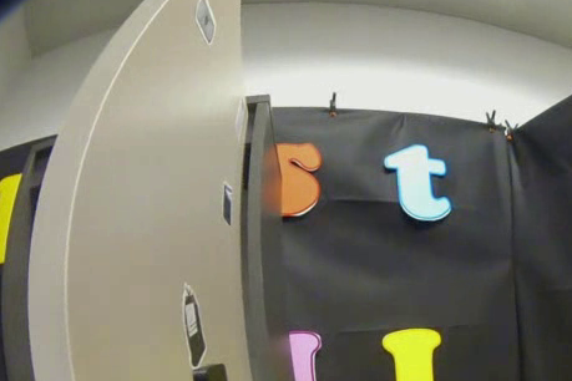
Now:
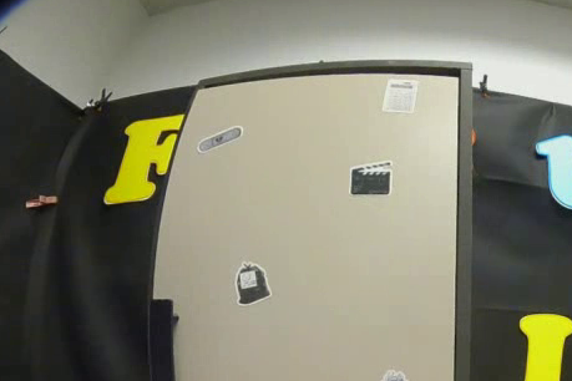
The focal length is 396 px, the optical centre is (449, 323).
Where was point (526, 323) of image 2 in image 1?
[389, 340]
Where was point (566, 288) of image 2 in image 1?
[428, 300]
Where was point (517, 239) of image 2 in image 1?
[370, 258]
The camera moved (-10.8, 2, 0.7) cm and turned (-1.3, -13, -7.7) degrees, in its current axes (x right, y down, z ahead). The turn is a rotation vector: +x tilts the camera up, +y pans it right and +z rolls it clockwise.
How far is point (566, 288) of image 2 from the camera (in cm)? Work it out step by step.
Match in image 1: (428, 300)
Lens distortion: too large to triangulate
Estimated depth ≈ 89.2 cm
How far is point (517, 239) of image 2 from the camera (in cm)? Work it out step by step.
Match in image 1: (370, 258)
Lens distortion: too large to triangulate
Estimated depth ≈ 87.1 cm
